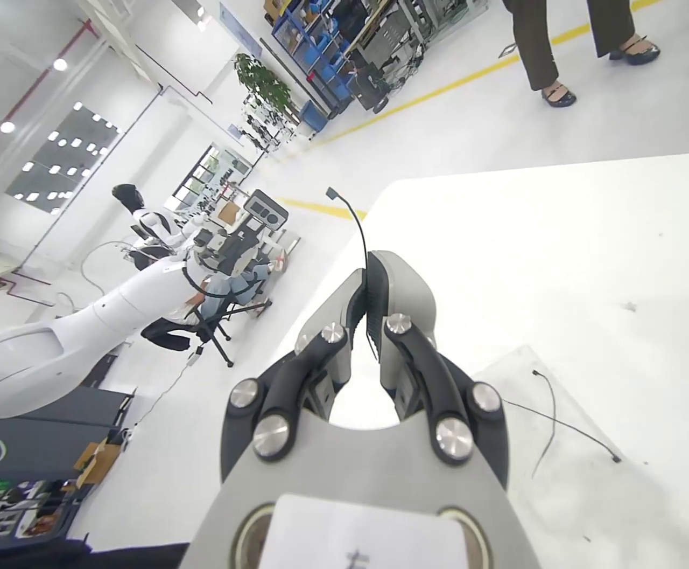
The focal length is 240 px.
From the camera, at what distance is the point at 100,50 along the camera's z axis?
432.1cm

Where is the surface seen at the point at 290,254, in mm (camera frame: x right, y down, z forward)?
(-842, -135, 2725)

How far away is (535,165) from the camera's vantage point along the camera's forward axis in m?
1.183

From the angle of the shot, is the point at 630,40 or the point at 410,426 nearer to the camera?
the point at 410,426

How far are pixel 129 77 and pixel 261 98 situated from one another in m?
2.524

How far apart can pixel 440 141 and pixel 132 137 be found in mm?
5998

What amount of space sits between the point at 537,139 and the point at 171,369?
4664mm

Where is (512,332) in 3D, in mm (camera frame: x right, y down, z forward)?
(166, 75, 270)

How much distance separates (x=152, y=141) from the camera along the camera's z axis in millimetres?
4837

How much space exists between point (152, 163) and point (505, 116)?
6300 mm

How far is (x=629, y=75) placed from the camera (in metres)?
1.081

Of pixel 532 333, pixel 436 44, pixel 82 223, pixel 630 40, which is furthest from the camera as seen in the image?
pixel 82 223

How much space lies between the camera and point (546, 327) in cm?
25.1

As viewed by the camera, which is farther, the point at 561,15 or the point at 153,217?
the point at 153,217

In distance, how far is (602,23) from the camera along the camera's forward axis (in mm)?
1036

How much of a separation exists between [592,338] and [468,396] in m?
0.242

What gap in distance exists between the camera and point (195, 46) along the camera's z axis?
469.6cm

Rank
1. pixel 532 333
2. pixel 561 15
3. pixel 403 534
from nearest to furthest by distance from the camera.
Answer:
pixel 403 534 < pixel 532 333 < pixel 561 15

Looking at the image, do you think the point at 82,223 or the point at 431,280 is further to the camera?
the point at 82,223

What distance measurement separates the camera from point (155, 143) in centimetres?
485.6

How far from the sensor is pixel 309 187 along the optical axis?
3.580m

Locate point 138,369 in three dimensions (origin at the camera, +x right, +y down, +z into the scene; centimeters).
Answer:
(-400.1, 183.3, 424.2)

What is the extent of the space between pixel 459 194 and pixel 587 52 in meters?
1.721
